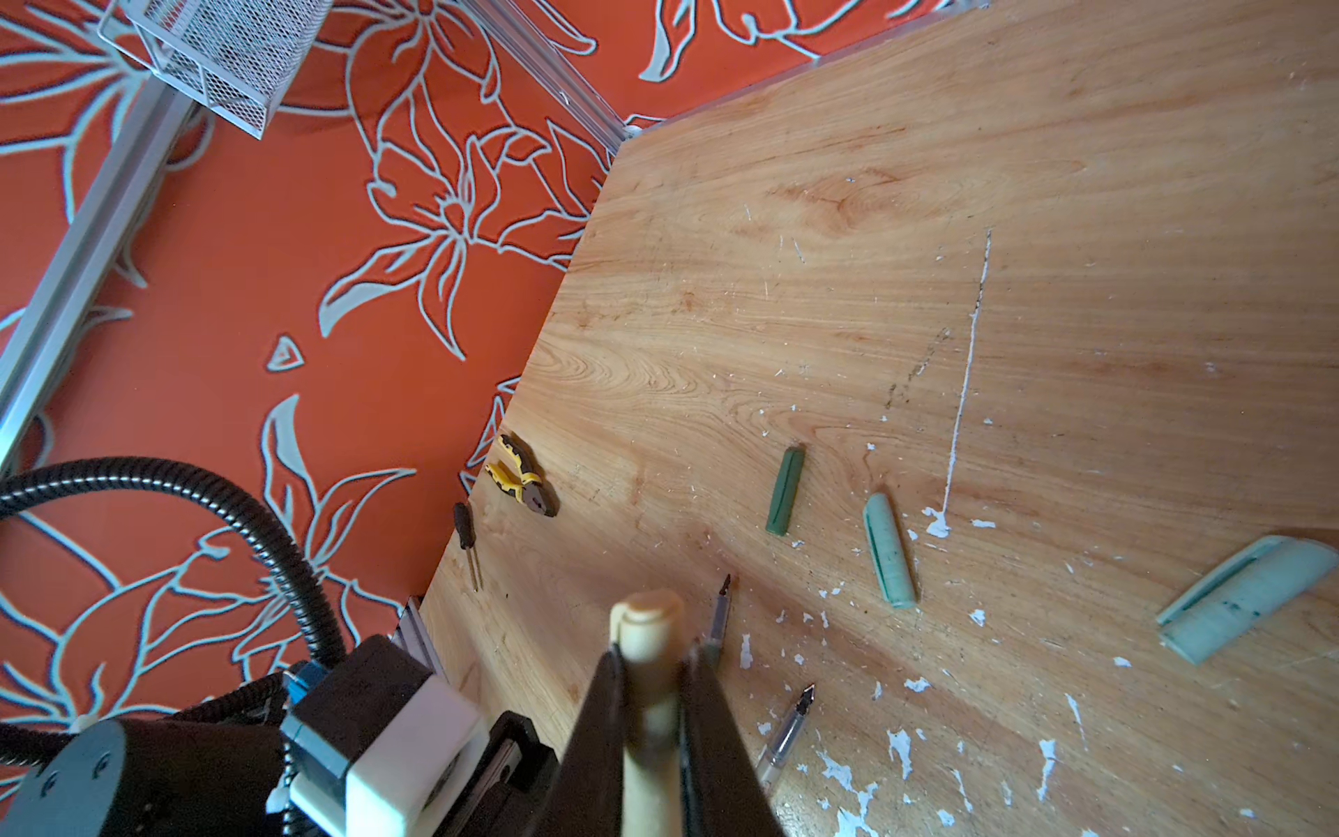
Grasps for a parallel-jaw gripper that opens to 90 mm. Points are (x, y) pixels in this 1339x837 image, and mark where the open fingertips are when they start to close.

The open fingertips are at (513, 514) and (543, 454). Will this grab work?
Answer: Yes

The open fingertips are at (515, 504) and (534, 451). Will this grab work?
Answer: Yes

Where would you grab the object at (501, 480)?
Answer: [[512, 506], [537, 453]]

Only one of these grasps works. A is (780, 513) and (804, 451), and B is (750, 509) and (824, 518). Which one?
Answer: B

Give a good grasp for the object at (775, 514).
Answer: [[769, 485], [814, 486]]

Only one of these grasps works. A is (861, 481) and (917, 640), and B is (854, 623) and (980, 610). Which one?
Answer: A

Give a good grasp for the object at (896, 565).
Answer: [[861, 478], [921, 643]]

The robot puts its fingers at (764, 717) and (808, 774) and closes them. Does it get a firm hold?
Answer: Yes

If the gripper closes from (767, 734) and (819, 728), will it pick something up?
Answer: No

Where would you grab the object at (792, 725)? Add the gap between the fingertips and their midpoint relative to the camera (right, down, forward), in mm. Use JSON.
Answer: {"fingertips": [[771, 705], [815, 761]], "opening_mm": 34, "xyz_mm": [80, 177, 270]}

